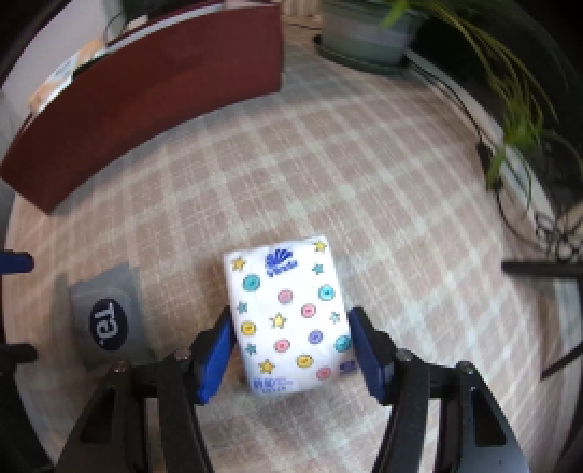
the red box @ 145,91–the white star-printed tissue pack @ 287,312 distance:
20 cm
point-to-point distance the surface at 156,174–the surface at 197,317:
12 cm
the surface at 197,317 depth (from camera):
12 cm
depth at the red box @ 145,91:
12 cm
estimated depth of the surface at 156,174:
16 cm
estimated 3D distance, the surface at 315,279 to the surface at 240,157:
11 cm
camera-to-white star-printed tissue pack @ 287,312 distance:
10 cm
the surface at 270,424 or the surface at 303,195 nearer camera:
the surface at 270,424
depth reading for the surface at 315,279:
10 cm
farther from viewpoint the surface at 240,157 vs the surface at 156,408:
the surface at 240,157
